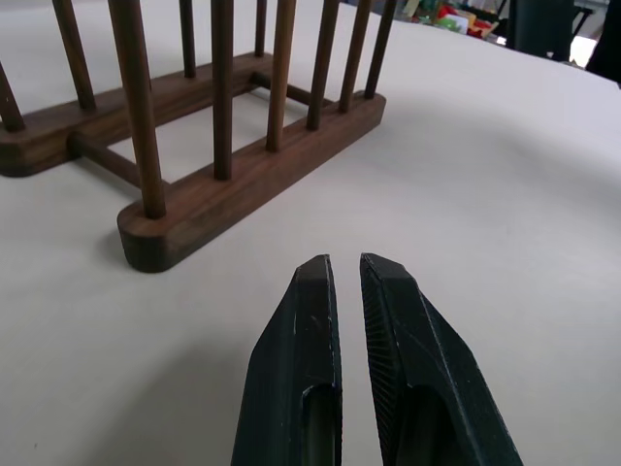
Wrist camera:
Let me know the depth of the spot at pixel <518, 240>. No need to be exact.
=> 19 centimeters.
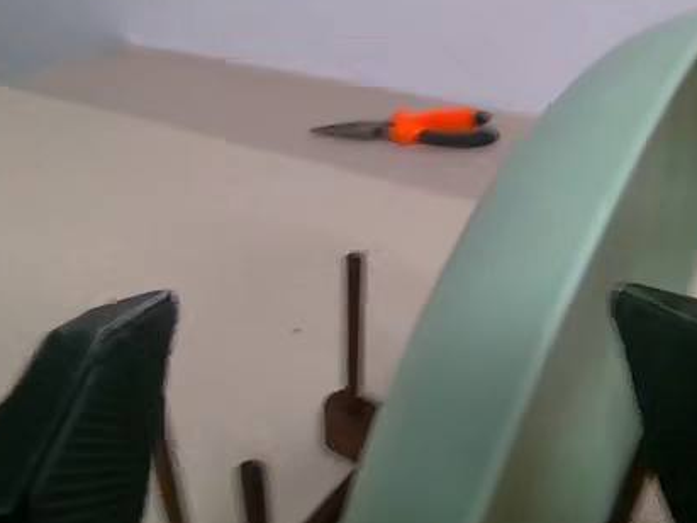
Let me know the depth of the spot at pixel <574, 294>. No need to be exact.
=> 9 centimeters.
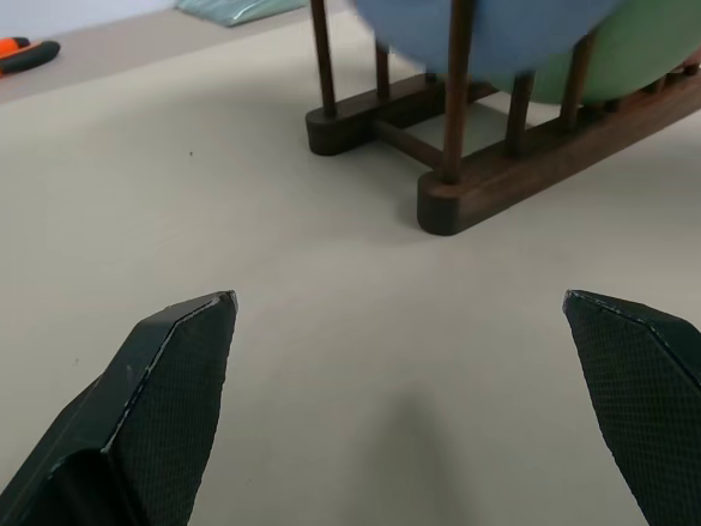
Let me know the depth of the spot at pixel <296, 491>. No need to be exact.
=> 10 centimeters.
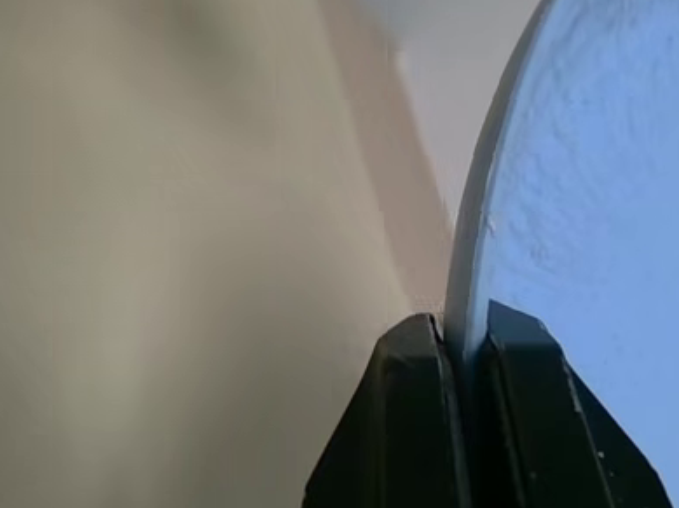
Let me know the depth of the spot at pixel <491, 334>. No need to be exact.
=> 8 centimeters.
